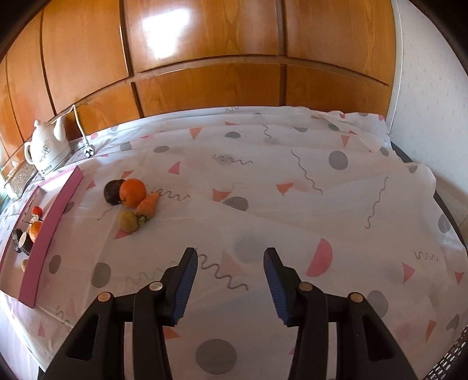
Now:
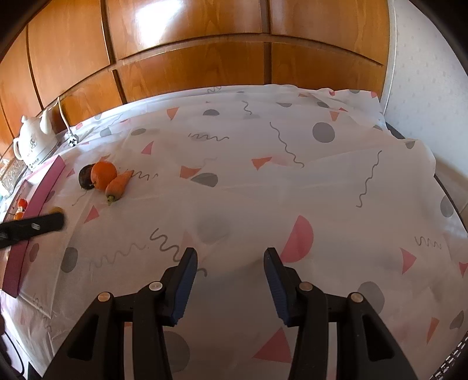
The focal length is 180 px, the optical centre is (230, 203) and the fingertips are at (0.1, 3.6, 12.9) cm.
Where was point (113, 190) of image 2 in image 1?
[145, 209]
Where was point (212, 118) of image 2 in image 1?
[234, 141]
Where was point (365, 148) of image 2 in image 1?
[373, 175]
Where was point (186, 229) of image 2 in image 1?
[224, 249]
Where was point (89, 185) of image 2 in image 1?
[118, 202]
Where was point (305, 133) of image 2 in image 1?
[322, 160]
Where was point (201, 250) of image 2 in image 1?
[241, 268]
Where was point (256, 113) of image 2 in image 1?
[276, 137]
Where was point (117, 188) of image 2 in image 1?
[149, 208]
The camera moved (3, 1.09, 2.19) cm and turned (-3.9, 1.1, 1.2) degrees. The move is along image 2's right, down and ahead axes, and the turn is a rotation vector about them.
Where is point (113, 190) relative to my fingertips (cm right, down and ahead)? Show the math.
In image 1: (145, 209)
Lens distortion: too large to triangulate
Estimated depth ≈ 17.3 cm
Right of the camera ≈ -13.3 cm
Down from the camera ≈ -1.6 cm
Offset = (right, down, depth) - fingertips = (-13.3, -1.6, 17.3) - (0.1, 3.6, 12.9) = (-13.4, -5.2, 4.4) cm
If I closed now, would that point be between the fingertips? no
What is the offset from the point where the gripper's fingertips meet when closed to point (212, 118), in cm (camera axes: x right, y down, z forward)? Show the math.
In image 1: (234, 141)
Lens distortion: too large to triangulate
Estimated depth ≈ 28.1 cm
Right of the camera ≈ -3.0 cm
Down from the camera ≈ -14.5 cm
Offset = (right, down, depth) - fingertips = (-3.0, -14.5, 28.1) - (0.1, 3.6, 12.9) = (-3.1, -18.1, 15.2) cm
If I closed now, would that point be between the fingertips? no
